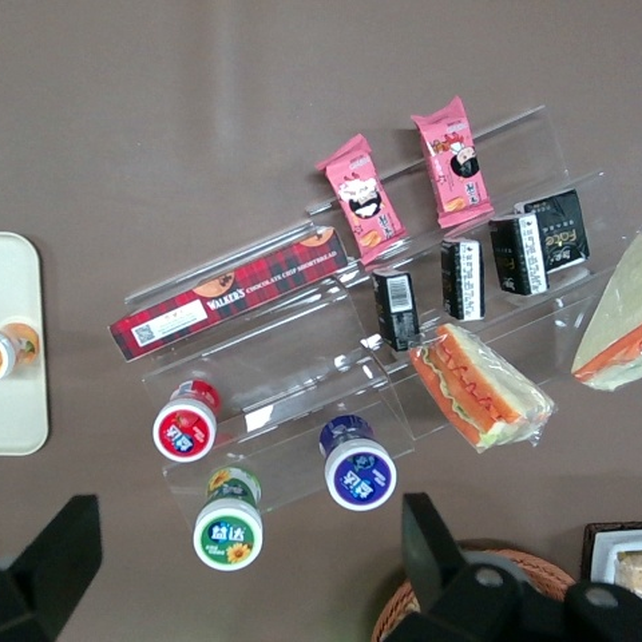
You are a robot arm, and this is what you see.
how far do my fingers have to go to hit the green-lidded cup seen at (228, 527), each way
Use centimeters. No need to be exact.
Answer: It's 4 centimeters left, 14 centimeters down and 23 centimeters forward.
